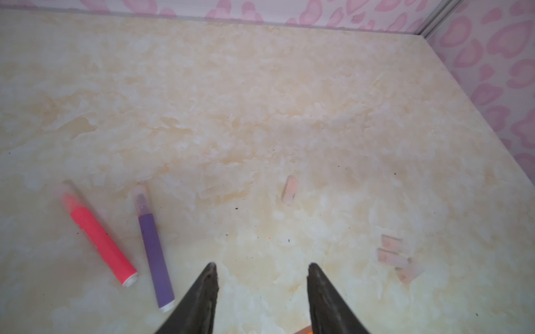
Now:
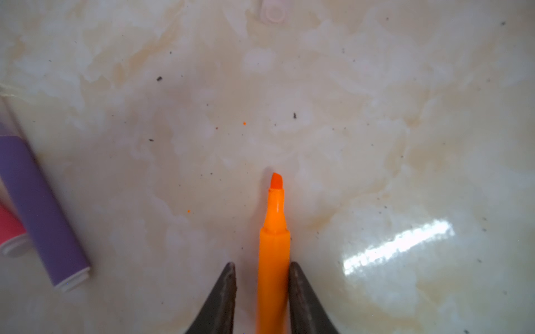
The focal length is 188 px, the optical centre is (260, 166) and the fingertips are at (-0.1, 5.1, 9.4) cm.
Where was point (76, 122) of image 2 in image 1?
[187, 215]
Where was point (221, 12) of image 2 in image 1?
[267, 192]
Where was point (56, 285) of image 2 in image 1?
[160, 307]
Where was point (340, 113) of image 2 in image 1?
[304, 244]
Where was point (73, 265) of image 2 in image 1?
[169, 297]
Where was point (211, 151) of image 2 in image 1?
[254, 247]
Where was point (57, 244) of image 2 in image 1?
[164, 283]
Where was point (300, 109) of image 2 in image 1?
[291, 238]
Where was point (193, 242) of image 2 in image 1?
[237, 291]
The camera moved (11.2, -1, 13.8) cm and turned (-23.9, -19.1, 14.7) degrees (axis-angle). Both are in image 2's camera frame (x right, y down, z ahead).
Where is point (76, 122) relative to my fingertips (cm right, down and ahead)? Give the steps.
Same point in image 1: (187, 215)
Lens distortion: small
Corrected for the turn = (187, 215) rotated by (23.9, 19.1, -14.7) degrees = (258, 143)
Disparity in x = 258 - 76 = 182 px
Pixels from centre = 258 - 260 = -2 px
Depth = (focal length * move right - pixels from centre * move ahead) / disparity = (188 * 11.2 - (-2) * 13.8) / 182 = (2105.6 - (-27.6)) / 182 = 2133.2 / 182 = 11.7 cm
Right of the camera ~ -11.5 cm
Down from the camera ~ -2.6 cm
Offset = (right, down, depth) - fingertips = (-11.5, -2.6, 11.7) - (-0.1, 5.1, 9.4) = (-11.4, -7.7, 2.3) cm
Would closing now pinch that exact spot? no
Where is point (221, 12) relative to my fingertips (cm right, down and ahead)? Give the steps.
Same point in image 1: (267, 192)
Lens distortion: small
Corrected for the turn = (267, 192) rotated by (23.9, 19.1, -14.7) degrees = (331, 99)
Disparity in x = 331 - 221 = 110 px
Pixels from centre = 331 - 260 = 71 px
Depth = (focal length * move right - pixels from centre * move ahead) / disparity = (188 * 11.2 - 71 * 13.8) / 110 = (2105.6 - 979.8) / 110 = 1125.8 / 110 = 10.2 cm
Right of the camera ~ -2.1 cm
Down from the camera ~ -7.8 cm
Offset = (right, down, depth) - fingertips = (-2.1, -7.8, 10.2) - (-0.1, 5.1, 9.4) = (-2.0, -12.9, 0.8) cm
Would closing now pinch that exact spot? no
